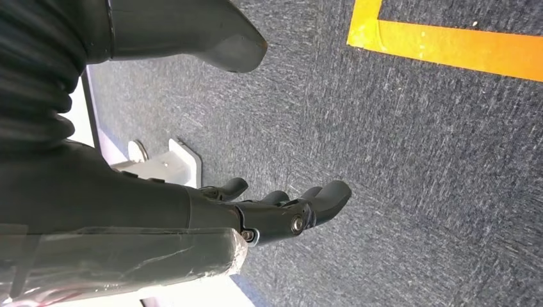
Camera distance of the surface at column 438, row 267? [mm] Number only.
816
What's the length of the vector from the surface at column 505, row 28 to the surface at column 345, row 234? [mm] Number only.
735
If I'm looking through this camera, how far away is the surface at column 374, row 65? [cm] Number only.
80.5
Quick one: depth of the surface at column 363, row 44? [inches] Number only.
31.9
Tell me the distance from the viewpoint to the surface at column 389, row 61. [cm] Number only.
77.3
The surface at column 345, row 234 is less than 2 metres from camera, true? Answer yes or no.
Yes
